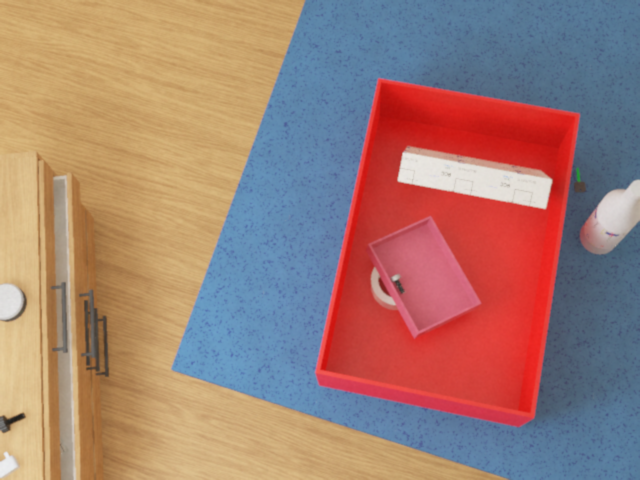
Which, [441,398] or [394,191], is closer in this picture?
[441,398]

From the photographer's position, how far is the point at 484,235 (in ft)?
6.586

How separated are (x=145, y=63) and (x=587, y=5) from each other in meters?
1.385

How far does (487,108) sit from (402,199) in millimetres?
258

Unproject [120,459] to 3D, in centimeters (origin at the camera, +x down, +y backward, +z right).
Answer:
(59.4, -262.8, -54.0)

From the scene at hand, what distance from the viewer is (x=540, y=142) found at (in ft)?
6.715

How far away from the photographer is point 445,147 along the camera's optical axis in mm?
2065

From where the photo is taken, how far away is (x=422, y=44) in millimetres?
2138

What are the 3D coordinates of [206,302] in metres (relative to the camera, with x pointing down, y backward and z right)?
(0.128, -1.994, -0.233)

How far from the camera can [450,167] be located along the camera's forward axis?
1.830 metres

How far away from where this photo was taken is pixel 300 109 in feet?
6.910

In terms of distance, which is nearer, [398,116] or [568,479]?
[568,479]

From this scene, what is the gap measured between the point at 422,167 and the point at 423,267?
219 millimetres

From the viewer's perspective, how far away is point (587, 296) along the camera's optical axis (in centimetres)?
196.6

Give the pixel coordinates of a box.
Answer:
[475,177]

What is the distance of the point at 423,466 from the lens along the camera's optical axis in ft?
8.504

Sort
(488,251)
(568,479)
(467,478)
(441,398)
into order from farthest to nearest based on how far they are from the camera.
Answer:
(467,478)
(488,251)
(568,479)
(441,398)

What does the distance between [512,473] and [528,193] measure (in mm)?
541
